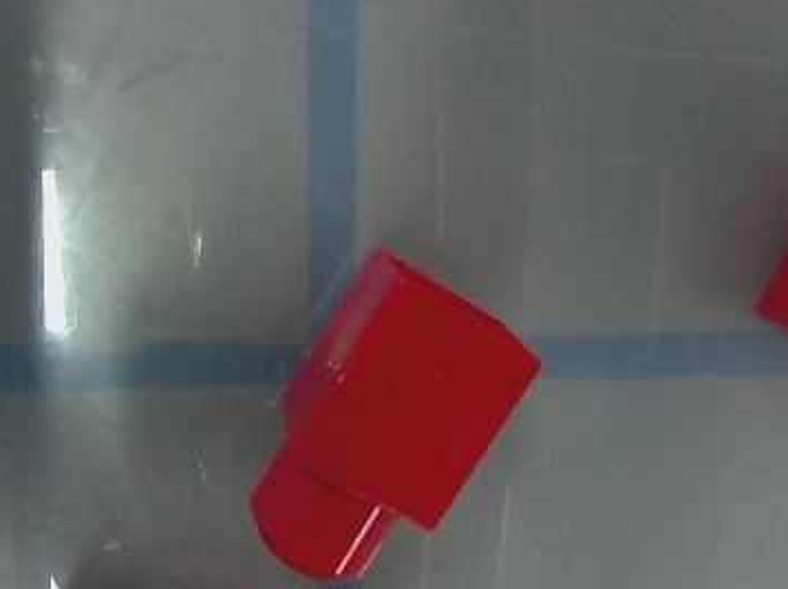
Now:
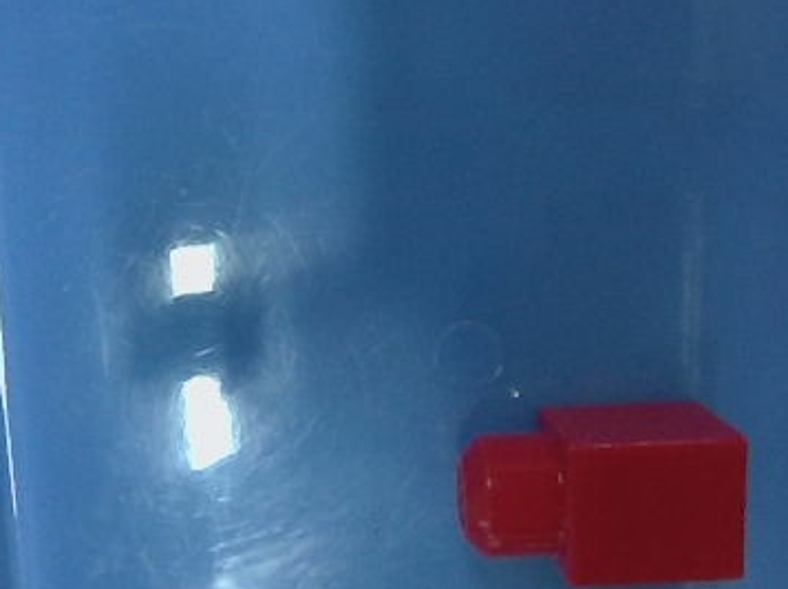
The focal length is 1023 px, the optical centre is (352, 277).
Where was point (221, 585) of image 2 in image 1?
out of view
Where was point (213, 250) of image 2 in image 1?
out of view
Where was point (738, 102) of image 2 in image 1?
out of view
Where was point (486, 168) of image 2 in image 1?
out of view
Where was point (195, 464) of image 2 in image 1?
out of view
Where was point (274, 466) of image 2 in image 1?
out of view
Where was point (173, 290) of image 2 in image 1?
out of view
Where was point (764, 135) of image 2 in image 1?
out of view
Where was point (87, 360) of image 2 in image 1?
out of view
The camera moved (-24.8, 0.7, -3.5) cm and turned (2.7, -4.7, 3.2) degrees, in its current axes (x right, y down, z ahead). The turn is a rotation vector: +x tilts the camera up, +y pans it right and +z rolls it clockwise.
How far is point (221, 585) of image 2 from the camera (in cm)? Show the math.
Same point in image 1: out of view, so can't triangulate
Depth: about 24.2 cm
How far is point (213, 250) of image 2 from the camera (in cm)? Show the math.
Same point in image 1: out of view, so can't triangulate
Depth: about 23.1 cm
